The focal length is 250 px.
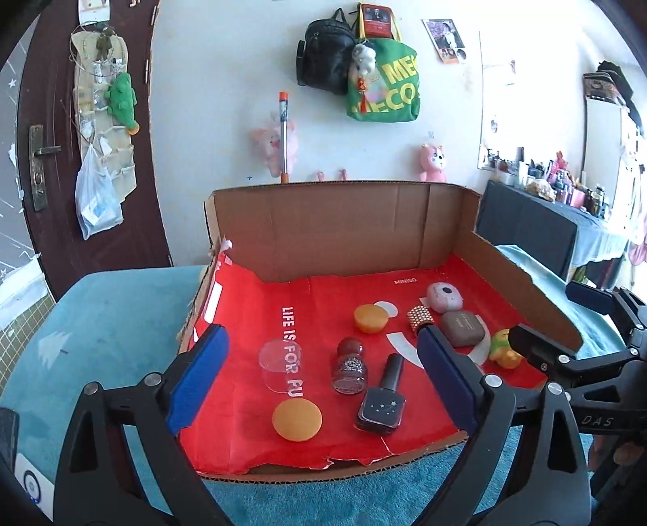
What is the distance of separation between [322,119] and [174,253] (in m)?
1.082

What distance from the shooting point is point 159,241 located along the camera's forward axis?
1146 millimetres

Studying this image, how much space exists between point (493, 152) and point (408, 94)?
695 millimetres

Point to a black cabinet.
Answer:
[538,230]

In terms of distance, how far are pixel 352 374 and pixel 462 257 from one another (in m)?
0.269

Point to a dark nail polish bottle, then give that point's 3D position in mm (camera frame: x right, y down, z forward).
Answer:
(382,400), at (47, 110, 166)

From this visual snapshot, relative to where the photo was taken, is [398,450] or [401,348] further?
[401,348]

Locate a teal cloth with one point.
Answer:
[101, 315]

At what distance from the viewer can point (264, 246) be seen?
0.314 meters

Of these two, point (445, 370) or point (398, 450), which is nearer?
point (445, 370)

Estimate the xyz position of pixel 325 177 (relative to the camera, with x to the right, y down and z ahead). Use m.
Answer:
(0.020, -0.380, 1.135)

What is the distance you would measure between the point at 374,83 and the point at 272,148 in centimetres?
49.8

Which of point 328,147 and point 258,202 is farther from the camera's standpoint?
point 328,147

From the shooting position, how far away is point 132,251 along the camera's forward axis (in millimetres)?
888

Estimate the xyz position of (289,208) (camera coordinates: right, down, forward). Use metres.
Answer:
(-0.038, -0.059, 0.296)

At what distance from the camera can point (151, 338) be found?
0.780 feet

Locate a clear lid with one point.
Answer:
[279,358]

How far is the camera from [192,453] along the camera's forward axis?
109 millimetres

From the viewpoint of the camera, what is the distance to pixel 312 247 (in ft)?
1.071

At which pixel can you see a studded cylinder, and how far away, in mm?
[419,319], 248 mm

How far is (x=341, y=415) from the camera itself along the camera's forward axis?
0.573ft

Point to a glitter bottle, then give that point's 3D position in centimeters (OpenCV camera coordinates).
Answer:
[349,366], at (2.3, 8.9, 19.0)

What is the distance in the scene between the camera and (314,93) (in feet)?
3.075
